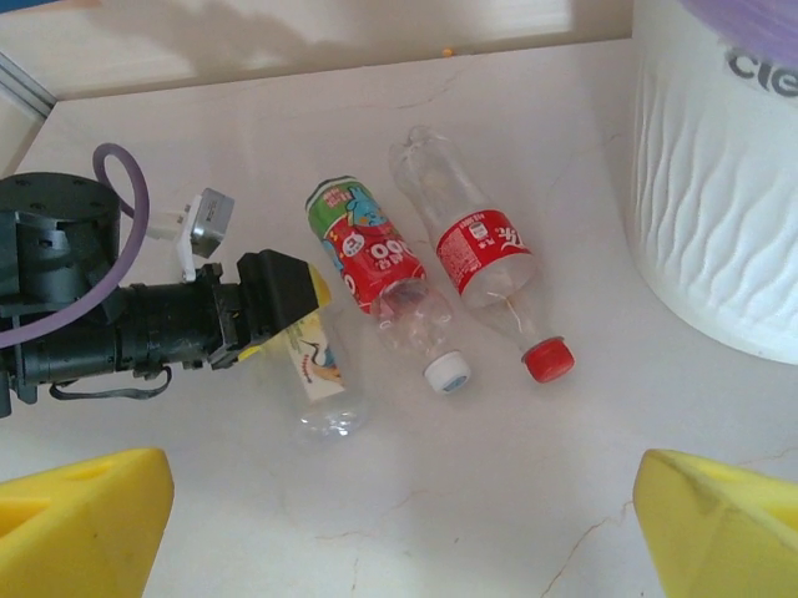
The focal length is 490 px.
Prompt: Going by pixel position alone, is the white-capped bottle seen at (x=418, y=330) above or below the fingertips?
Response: above

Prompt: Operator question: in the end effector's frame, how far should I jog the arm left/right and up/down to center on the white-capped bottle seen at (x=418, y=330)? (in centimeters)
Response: right: 1.3 centimeters and down: 13.0 centimeters

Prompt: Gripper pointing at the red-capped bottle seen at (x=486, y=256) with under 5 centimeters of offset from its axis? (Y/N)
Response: N

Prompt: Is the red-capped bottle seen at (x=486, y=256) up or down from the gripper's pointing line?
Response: down

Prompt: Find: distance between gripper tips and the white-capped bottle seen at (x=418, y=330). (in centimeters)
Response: 30.5 centimeters

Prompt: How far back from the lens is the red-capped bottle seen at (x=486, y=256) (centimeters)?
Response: 34.5 centimeters

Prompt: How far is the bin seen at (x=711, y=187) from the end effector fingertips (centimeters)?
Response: 19.3 centimeters

